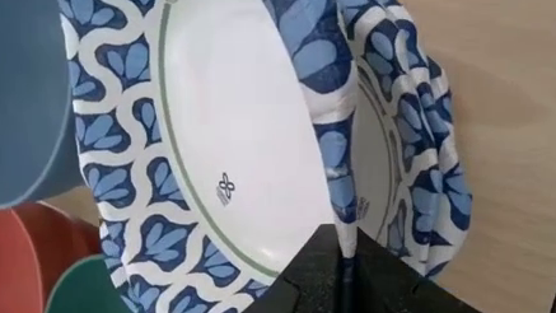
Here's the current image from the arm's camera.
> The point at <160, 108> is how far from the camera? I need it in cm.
17.5
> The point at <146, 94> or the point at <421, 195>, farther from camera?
point at <146, 94>
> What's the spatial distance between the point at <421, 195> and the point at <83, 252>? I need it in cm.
31.4
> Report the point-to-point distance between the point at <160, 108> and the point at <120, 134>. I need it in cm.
1.9
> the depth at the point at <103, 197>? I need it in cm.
16.8
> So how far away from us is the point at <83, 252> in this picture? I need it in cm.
34.8
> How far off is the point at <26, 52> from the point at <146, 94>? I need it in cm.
17.8
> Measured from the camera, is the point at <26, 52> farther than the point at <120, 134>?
yep
